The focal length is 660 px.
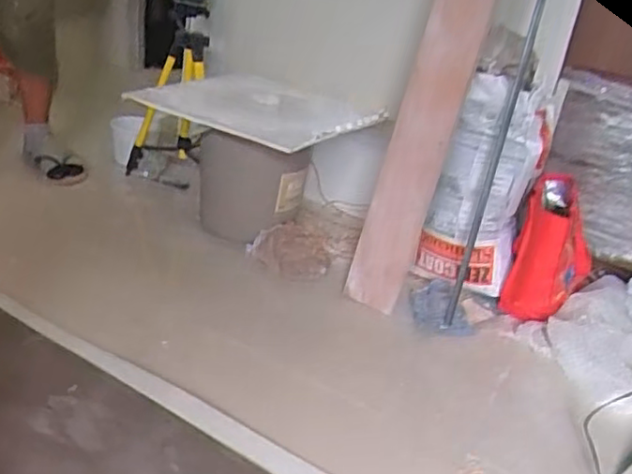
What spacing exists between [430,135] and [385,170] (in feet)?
0.385

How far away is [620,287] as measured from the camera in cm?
132.7

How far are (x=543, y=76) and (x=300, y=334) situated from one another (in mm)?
710

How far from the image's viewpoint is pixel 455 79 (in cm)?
120.7

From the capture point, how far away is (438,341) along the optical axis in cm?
133.0

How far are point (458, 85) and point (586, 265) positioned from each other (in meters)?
0.452

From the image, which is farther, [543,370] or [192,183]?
[192,183]

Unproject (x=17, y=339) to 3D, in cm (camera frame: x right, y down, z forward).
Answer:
(-51.6, 17.7, 114.4)

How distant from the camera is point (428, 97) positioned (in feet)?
4.031

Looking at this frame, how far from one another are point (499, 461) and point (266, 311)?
542 mm

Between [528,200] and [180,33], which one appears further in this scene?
[180,33]

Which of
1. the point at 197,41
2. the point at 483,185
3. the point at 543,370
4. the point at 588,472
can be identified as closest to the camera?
the point at 588,472

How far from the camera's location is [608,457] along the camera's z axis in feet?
3.447

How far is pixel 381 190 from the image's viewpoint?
1.322m

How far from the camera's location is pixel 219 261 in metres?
1.436

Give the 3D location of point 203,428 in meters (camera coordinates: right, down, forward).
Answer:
(-0.170, 0.290, 1.003)

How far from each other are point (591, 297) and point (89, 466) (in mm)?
989

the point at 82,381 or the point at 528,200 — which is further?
the point at 528,200

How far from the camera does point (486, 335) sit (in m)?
1.338

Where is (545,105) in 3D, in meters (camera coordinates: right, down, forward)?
(0.466, -0.268, 1.347)

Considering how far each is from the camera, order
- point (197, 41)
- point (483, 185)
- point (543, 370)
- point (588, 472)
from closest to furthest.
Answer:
point (588, 472), point (543, 370), point (483, 185), point (197, 41)

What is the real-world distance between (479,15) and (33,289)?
1048mm

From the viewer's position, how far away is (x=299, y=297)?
1.408 metres
